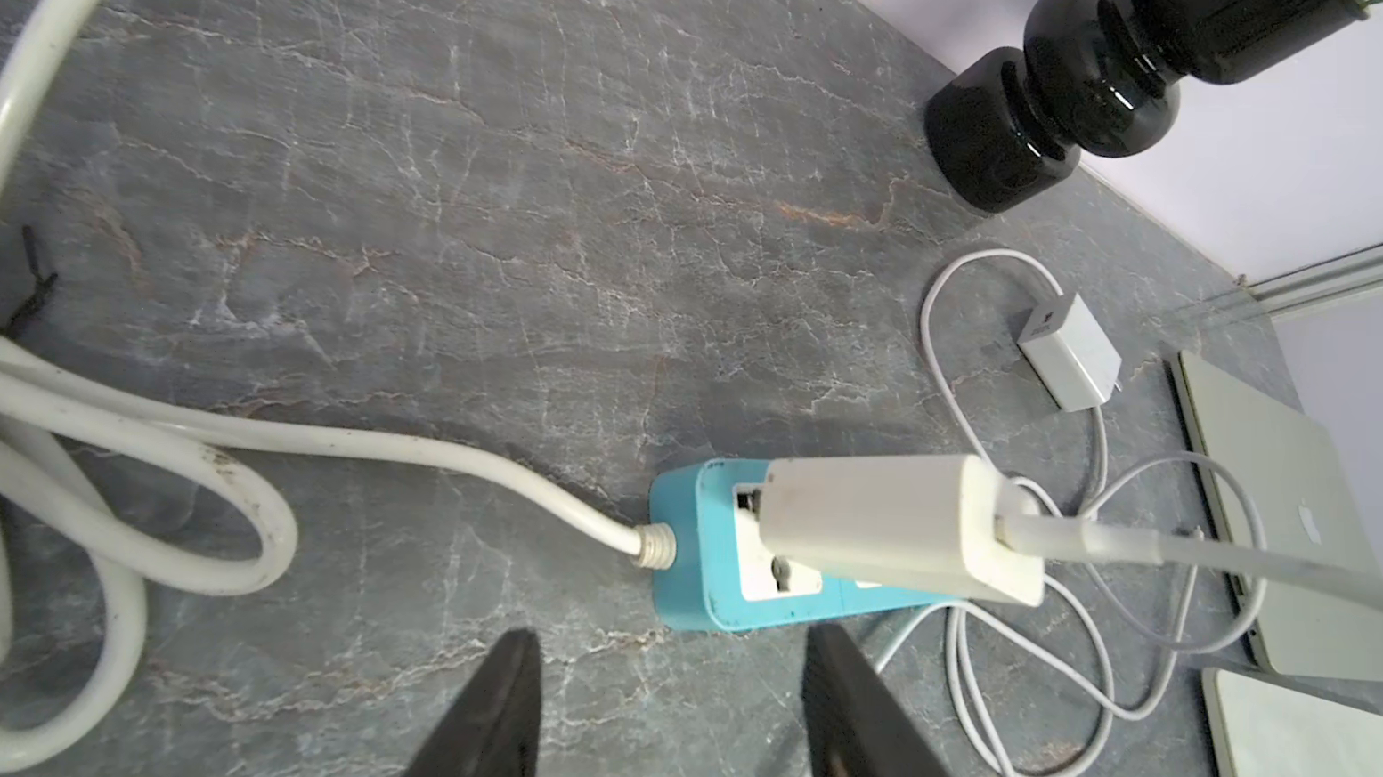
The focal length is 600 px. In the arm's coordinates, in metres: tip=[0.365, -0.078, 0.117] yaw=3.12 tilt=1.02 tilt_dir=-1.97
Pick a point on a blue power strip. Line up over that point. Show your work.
Blue power strip: at (692, 500)
Where the gripper would land: (478, 646)
Offset right in the picture ≈ 0.055 m
Offset up in the picture ≈ 0.039 m
Picture right, in the arm's axes = (cos(yaw), sin(yaw)) = (cos(3.12), sin(3.12)) = (-1.000, 0.022)
Picture up, in the arm's axes = (-sin(yaw), cos(yaw)) = (-0.022, -1.000)
Move = offset right · picture right + offset up · picture up = 0.055 · (-1.000, 0.022) + 0.039 · (-0.022, -1.000) = (-0.056, -0.038) m
Goal = tip + move = (0.365, -0.078) + (-0.056, -0.038) = (0.309, -0.116) m
Length of the move = √((-0.056)² + (-0.038)²) = 0.068 m
Already lined up (within 0.02 m)? 0.068 ≥ 0.02, so no
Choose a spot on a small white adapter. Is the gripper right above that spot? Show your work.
Small white adapter: at (894, 519)
Where the gripper would land: (478, 646)
Offset right in the picture ≈ 0.082 m
Offset up in the picture ≈ 0.028 m
Picture right, in the arm's axes = (cos(yaw), sin(yaw)) = (cos(3.12), sin(3.12)) = (-1.000, 0.022)
Picture up, in the arm's axes = (-sin(yaw), cos(yaw)) = (-0.022, -1.000)
Move = offset right · picture right + offset up · picture up = 0.082 · (-1.000, 0.022) + 0.028 · (-0.022, -1.000) = (-0.083, -0.026) m
Goal = tip + move = (0.365, -0.078) + (-0.083, -0.026) = (0.282, -0.104) m
Length of the move = √((-0.083)² + (-0.026)²) = 0.087 m
Lined up (within 0.02 m)? 0.087 ≥ 0.02, so no
